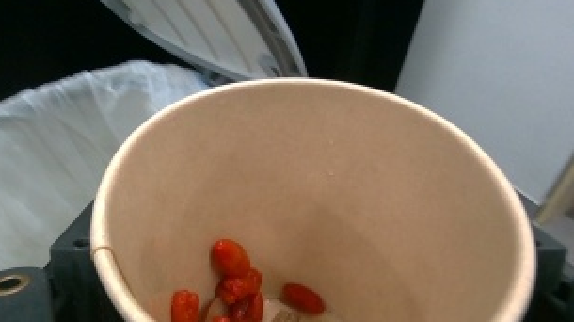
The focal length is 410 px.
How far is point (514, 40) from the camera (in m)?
1.300
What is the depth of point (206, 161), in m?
0.110
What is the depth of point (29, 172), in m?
0.307
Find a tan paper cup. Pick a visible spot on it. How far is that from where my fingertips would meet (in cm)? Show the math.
Where the fingertips would meet: at (283, 195), depth ≈ 11.2 cm
Tan paper cup: at (305, 166), depth ≈ 12.6 cm
Ahead = object depth - fingertip depth = 12.6 - 11.2 = 1.4 cm
Right of the fingertips ≈ 0.8 cm
Down from the fingertips ≈ -0.8 cm
Straight-line distance = √(ahead² + right² + down²) = √(1.4² + 0.8² + (-0.8)²) = 1.8 cm
